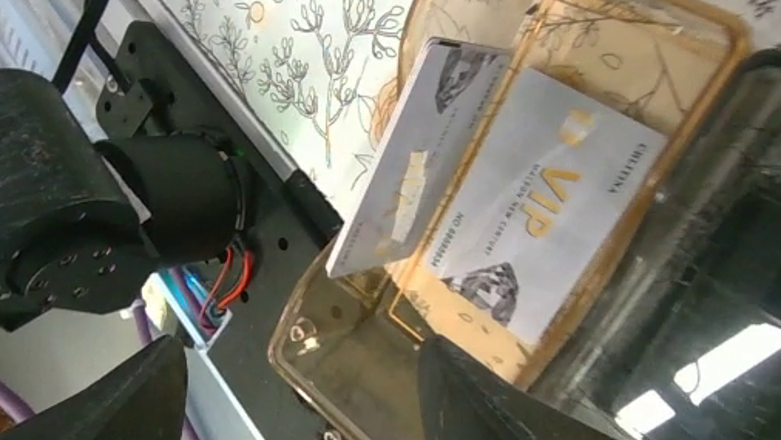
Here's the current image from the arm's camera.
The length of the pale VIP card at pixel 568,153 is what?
~86 millimetres
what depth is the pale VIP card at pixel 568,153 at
~228 millimetres
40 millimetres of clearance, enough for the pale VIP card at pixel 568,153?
no
